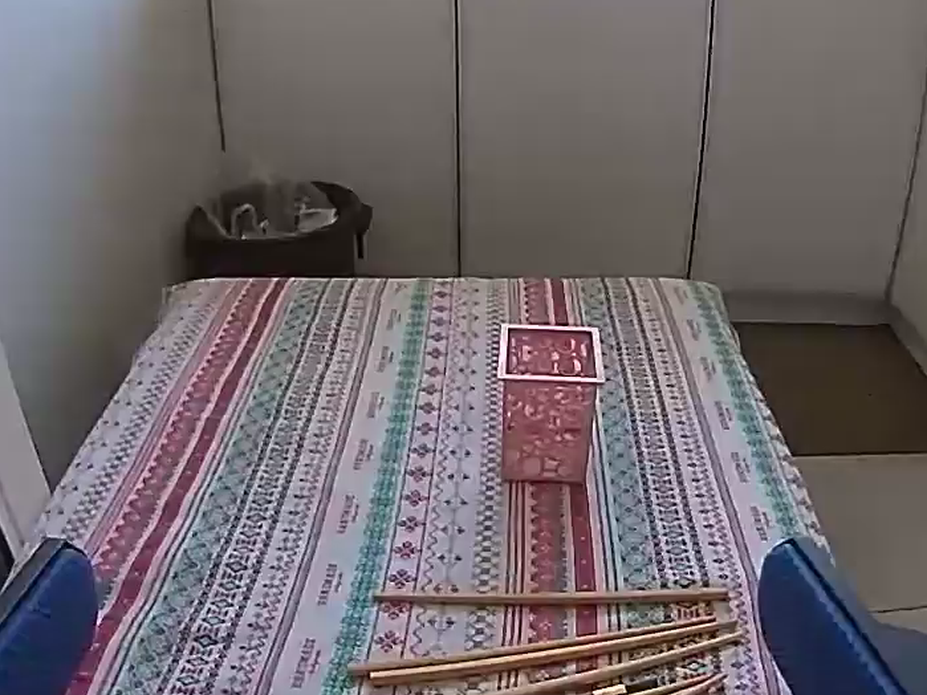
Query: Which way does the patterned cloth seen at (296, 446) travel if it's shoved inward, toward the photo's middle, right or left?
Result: right
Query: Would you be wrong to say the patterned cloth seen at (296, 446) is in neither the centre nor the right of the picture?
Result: no
